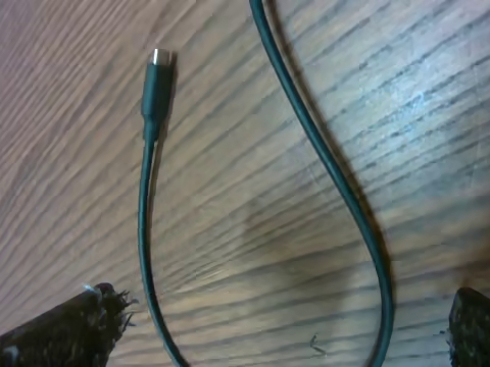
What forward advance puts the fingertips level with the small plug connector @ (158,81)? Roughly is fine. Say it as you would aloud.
Eight centimetres
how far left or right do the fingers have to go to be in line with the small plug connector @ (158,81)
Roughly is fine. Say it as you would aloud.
Six centimetres to the left
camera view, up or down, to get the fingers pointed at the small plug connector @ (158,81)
Up
